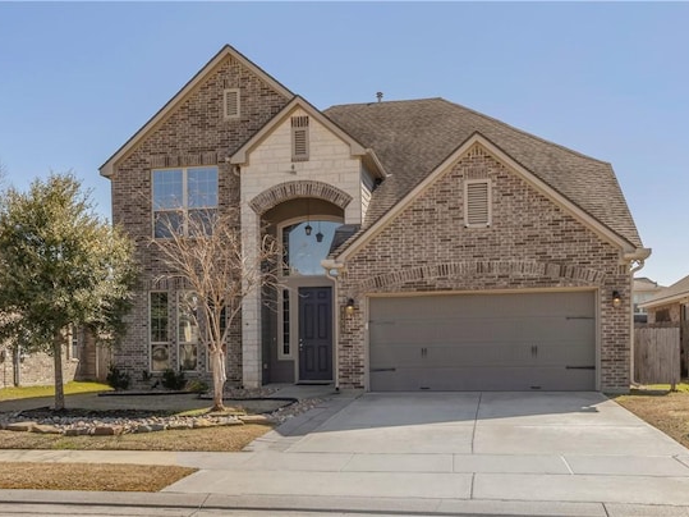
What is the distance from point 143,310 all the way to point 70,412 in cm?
504

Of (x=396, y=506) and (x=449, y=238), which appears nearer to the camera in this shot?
(x=396, y=506)

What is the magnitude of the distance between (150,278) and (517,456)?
12.6 meters

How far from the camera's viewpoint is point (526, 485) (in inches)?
323

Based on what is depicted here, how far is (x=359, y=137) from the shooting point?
71.3 ft

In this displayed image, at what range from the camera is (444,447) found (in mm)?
10528

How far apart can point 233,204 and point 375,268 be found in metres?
4.63

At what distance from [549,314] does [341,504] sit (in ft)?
32.5

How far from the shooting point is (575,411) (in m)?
13.4

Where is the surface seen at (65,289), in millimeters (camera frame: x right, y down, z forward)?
(-5408, 607, 14114)

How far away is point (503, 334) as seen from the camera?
16503 millimetres

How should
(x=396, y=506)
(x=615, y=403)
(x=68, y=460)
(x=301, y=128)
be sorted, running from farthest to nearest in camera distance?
(x=301, y=128), (x=615, y=403), (x=68, y=460), (x=396, y=506)

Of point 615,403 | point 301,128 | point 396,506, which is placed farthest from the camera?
point 301,128

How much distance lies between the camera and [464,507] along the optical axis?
745 centimetres

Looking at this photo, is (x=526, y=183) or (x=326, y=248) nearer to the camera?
(x=526, y=183)

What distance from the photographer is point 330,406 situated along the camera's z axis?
1486cm

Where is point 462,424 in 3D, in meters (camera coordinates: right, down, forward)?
(2.01, 2.83, 12.37)

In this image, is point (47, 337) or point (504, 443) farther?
point (47, 337)

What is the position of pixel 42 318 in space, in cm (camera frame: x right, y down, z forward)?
(-593, 117, 1431)

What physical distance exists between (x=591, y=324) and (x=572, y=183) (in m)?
4.04

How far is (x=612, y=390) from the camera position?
51.8 feet

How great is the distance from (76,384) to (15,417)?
9.69 metres

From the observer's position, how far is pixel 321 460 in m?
9.93
